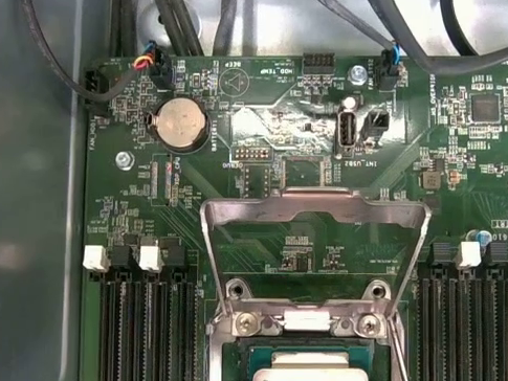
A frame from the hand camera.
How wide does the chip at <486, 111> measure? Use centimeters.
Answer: 1.1 centimeters
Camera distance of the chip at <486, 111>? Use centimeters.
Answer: 16.6 centimeters
